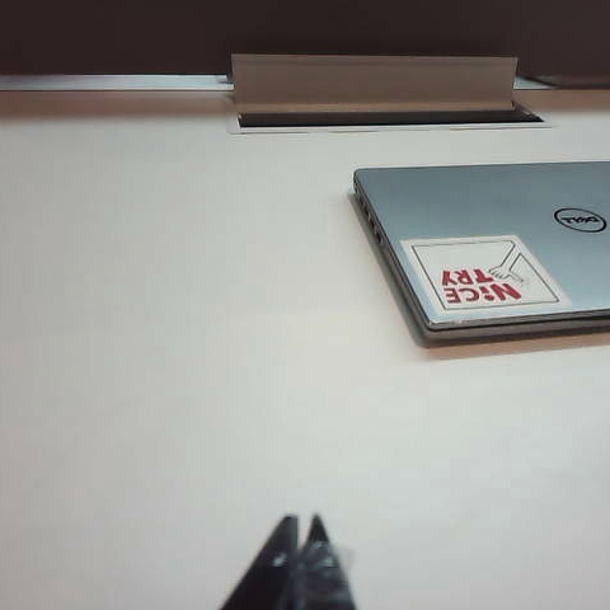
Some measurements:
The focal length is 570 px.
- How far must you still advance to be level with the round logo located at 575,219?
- Along the gripper's pointing direction, the round logo located at 575,219 lies ahead of the fingertips by 37.3 cm.
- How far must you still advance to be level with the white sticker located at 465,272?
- Along the gripper's pointing direction, the white sticker located at 465,272 lies ahead of the fingertips by 28.4 cm.
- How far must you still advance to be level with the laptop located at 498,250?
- Along the gripper's pointing direction, the laptop located at 498,250 lies ahead of the fingertips by 31.6 cm.
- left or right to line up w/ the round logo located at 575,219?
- Horizontally, the round logo located at 575,219 is offset from the gripper to the right.
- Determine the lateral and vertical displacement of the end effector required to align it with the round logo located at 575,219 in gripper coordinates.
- The in-plane displacement from the gripper axis to the round logo located at 575,219 amounts to 17.7 cm right and 8.3 cm down.
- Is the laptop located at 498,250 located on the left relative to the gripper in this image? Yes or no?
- No
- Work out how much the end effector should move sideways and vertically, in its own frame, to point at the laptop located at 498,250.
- In the gripper's frame, pointing the fingers straight at the laptop located at 498,250 calls for a shift of 10.6 cm right and 8.5 cm down.
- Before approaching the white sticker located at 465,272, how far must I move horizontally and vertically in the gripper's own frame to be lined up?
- The in-plane displacement from the gripper axis to the white sticker located at 465,272 amounts to 7.8 cm right and 8.7 cm down.
